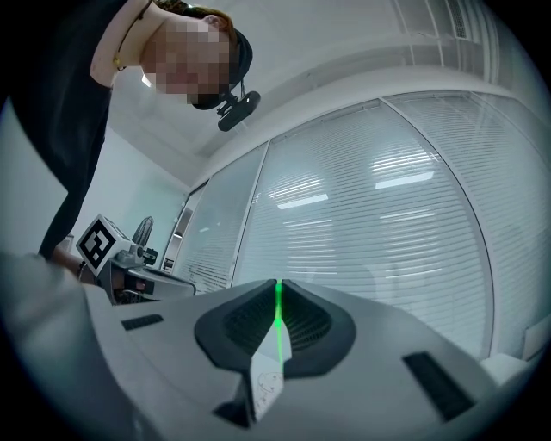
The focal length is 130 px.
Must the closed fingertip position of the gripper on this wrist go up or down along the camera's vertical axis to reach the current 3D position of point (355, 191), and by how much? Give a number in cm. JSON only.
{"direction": "up", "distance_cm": 17.2}

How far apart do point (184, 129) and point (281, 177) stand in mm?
2654

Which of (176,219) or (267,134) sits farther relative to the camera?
(176,219)

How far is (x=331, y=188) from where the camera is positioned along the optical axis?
603mm

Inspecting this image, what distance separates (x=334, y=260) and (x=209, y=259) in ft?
2.602

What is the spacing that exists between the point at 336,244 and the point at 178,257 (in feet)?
4.685

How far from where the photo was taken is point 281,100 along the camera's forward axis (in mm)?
1681

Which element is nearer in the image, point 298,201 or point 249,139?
point 298,201

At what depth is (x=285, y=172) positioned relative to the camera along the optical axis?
0.865m

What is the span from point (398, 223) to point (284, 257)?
0.472 m

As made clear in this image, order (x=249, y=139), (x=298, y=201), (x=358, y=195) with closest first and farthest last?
1. (x=358, y=195)
2. (x=298, y=201)
3. (x=249, y=139)

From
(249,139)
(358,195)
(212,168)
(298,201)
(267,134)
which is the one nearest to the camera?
(358,195)

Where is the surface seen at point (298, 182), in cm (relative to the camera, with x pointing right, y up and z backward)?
(12.7, 21.5, -75.1)

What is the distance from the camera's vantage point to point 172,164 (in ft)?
6.519

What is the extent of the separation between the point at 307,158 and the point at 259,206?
456 millimetres

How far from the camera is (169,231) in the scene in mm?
1721

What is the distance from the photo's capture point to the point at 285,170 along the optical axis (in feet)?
2.866

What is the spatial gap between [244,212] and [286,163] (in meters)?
0.467

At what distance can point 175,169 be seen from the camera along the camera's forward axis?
2016 mm

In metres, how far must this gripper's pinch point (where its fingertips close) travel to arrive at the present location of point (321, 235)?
0.456

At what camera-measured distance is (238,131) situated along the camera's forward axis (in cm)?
207.7

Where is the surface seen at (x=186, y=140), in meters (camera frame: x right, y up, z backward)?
(-1.924, 1.649, -2.200)

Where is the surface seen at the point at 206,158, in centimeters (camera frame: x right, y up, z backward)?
(-159.5, 136.1, -257.7)

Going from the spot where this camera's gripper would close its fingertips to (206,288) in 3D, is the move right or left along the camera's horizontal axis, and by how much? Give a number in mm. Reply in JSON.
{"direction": "left", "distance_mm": 444}

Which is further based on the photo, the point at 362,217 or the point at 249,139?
the point at 249,139

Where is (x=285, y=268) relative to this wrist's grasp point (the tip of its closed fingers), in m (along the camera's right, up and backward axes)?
(0.043, -0.161, -0.430)

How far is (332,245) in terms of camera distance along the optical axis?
1.557 ft
